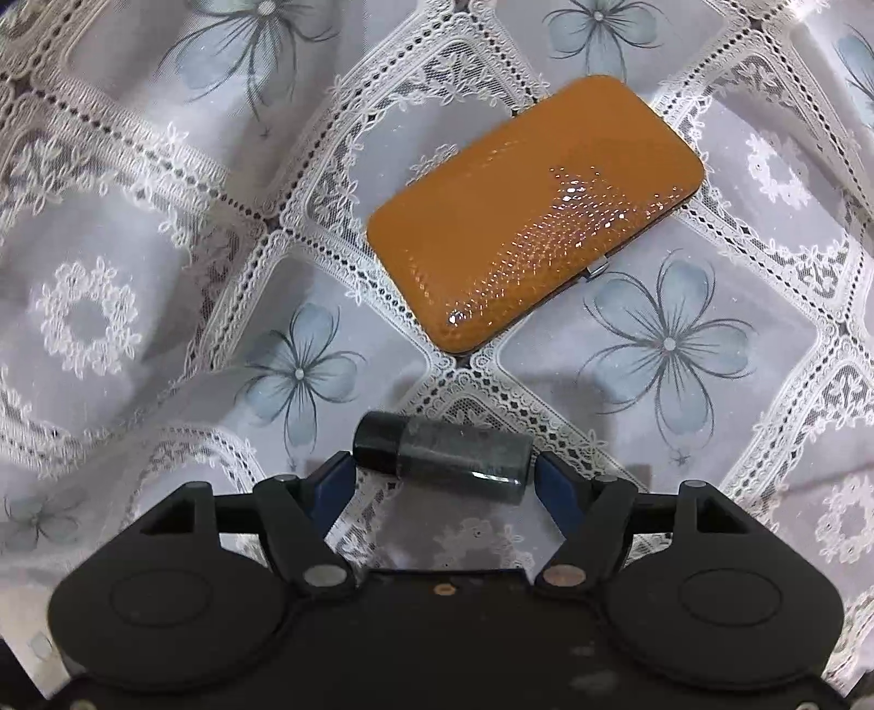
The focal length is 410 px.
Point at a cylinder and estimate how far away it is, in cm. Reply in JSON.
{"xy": [468, 459], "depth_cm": 14.3}
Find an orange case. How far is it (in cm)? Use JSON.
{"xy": [572, 178], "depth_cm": 15.7}
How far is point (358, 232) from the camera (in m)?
0.188
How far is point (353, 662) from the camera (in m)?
0.043
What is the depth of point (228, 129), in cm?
10.7
